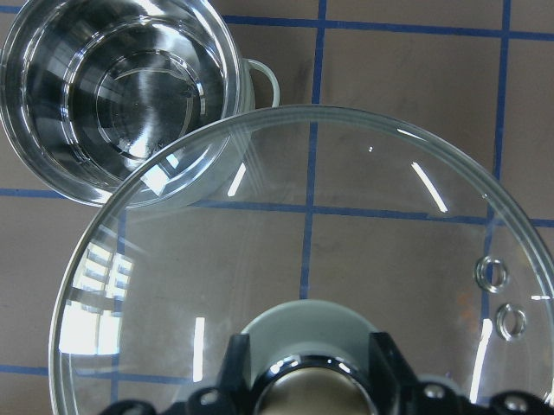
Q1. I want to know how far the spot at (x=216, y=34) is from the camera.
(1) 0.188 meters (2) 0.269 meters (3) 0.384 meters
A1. (3)

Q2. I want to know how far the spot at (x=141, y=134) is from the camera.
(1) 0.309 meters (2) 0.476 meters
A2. (2)

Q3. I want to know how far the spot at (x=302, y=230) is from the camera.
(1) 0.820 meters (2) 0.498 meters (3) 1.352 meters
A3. (2)

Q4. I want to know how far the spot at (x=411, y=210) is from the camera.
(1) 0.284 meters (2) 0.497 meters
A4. (2)

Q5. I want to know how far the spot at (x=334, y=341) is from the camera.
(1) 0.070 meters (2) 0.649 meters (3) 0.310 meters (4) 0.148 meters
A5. (4)

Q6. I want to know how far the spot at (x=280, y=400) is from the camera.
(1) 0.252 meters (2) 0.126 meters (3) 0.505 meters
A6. (2)

